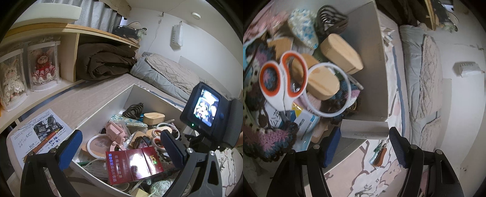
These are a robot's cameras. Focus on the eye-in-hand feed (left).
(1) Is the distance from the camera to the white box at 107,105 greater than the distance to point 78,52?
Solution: No
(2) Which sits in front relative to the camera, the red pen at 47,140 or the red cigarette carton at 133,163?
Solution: The red cigarette carton
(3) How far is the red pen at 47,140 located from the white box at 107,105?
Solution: 19.9 centimeters
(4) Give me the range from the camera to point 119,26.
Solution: 84.1 centimeters
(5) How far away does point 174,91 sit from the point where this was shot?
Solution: 73.1 centimeters
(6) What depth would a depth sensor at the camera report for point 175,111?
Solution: 30.3 centimeters
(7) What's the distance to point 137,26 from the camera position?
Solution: 78.6 centimeters
